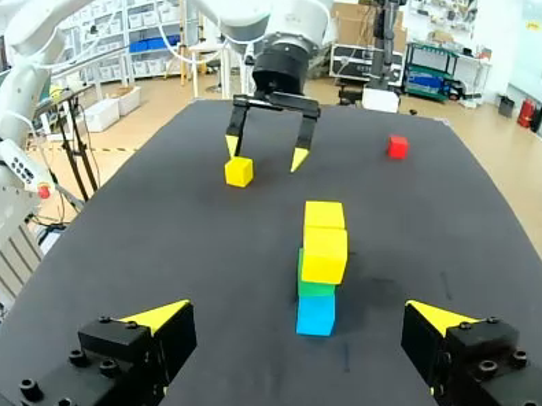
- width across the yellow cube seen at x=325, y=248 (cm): 3
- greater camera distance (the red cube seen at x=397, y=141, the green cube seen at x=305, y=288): red cube
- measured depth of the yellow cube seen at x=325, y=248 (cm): 20
